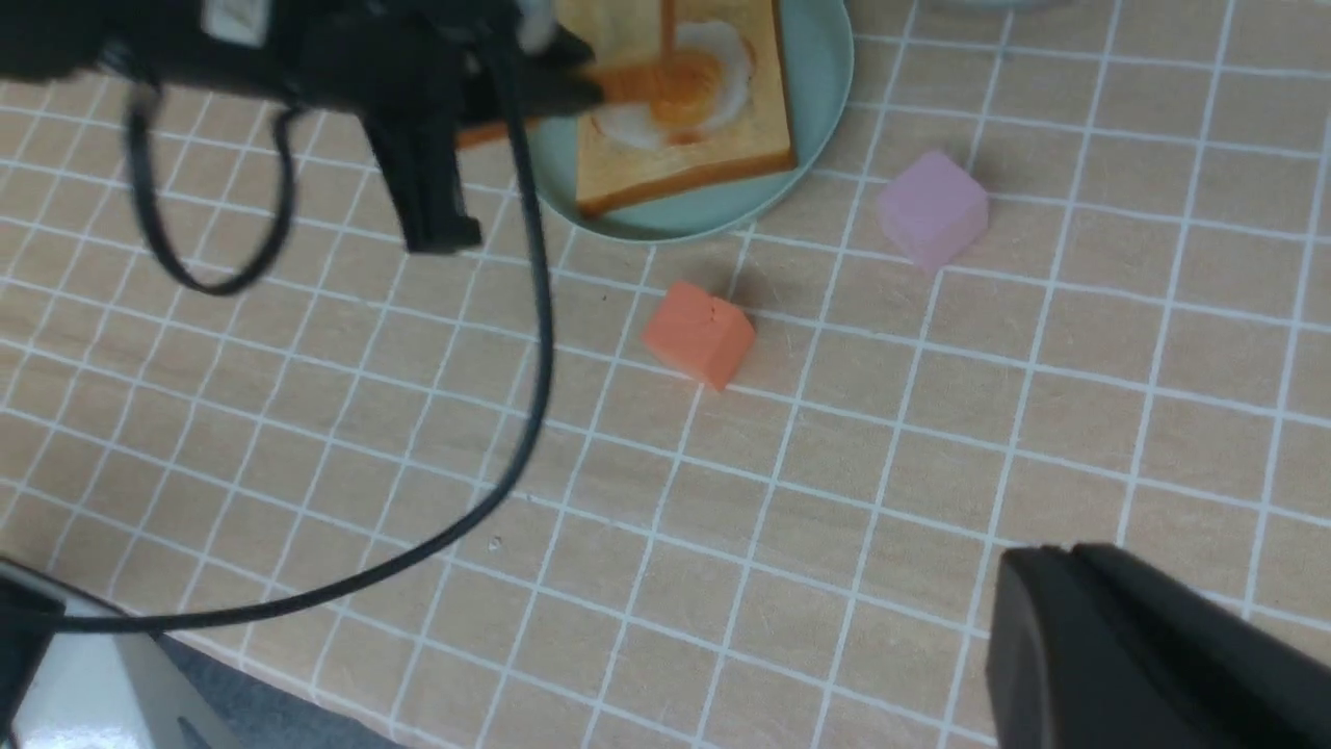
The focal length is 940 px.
- At what distance from the camera does the pink block at pixel (931, 208) appear in cm? Roughly is fine.
- ~42cm
- I'm about to grab the orange-red block at pixel (700, 333). How wide is it in cm? Roughly is fine.
- ~5cm
- how far away is the orange-red block at pixel (700, 333) from the camera in this shot
In cm, please. Roughly is fine.
- ~43cm
- From this photo, how wide is the pink block at pixel (931, 208) in cm? Roughly is fine.
- ~4cm
